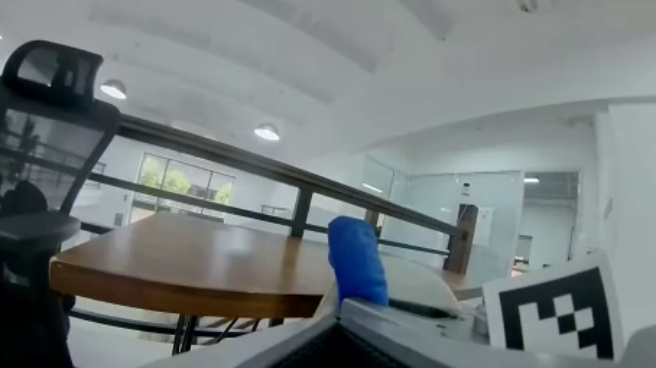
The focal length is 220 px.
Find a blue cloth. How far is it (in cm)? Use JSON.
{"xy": [357, 266], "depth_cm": 19.1}
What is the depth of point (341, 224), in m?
0.200
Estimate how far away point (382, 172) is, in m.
4.593
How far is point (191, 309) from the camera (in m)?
0.166
